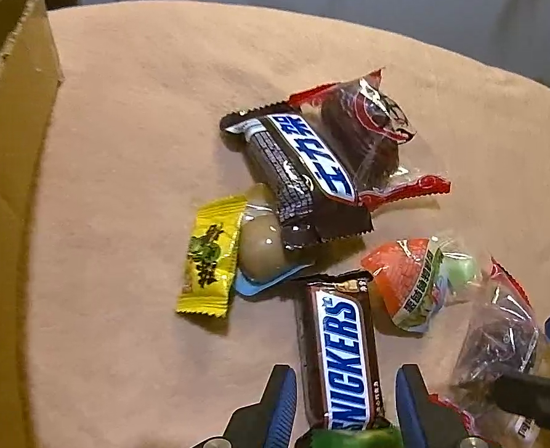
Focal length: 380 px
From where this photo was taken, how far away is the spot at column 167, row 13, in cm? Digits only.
20.8
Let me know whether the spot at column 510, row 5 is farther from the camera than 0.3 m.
Yes
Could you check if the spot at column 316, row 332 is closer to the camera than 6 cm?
No
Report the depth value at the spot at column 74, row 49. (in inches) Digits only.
7.4
